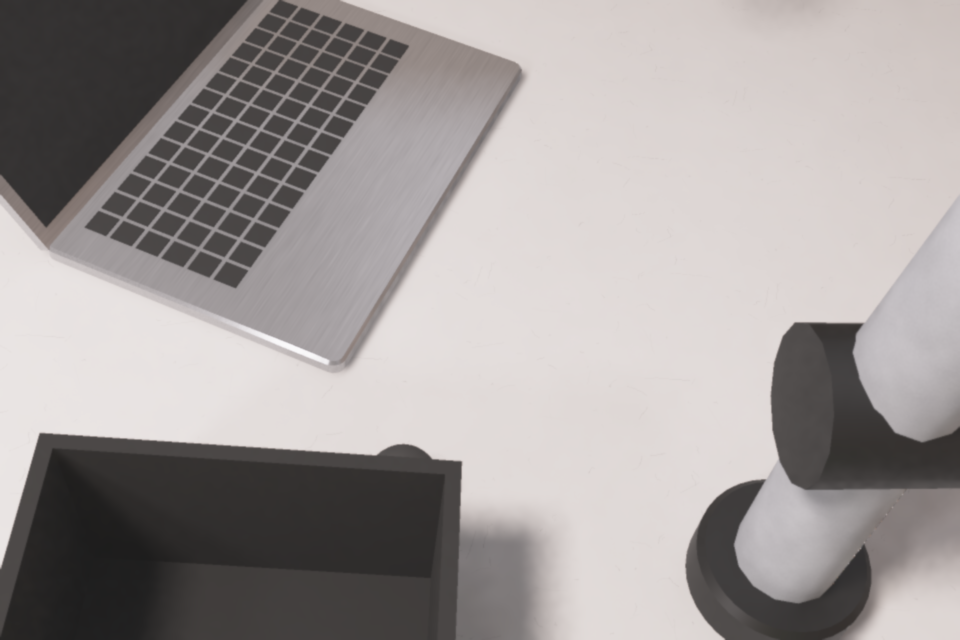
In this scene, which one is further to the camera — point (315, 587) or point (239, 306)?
point (239, 306)

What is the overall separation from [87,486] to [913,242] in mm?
585

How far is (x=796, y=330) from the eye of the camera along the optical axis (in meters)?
0.533

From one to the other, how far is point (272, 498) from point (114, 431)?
159mm

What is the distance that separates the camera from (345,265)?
776 mm

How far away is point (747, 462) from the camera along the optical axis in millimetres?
729

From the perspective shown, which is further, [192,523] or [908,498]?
[908,498]

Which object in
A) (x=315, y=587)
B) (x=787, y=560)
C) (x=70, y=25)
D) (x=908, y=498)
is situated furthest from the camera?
(x=70, y=25)

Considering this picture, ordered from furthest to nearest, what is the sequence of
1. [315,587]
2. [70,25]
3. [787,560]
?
[70,25] → [315,587] → [787,560]

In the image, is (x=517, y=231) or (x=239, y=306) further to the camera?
(x=517, y=231)

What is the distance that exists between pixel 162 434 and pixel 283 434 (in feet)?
0.231

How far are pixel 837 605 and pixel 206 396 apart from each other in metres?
0.382

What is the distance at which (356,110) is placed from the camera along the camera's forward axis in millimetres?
862

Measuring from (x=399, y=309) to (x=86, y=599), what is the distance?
261 millimetres

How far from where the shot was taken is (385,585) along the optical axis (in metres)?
0.656

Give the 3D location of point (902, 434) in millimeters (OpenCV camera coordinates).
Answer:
(176, 48, 497)

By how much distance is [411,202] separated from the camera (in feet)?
2.673

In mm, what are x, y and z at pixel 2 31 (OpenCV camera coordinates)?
(-296, -179, 738)

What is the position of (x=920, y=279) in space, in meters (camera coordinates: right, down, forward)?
(0.164, -0.015, 0.444)

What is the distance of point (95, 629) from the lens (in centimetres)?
62.6

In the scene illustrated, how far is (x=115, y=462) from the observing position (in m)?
0.566

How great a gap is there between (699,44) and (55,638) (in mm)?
658

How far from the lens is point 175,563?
652 millimetres
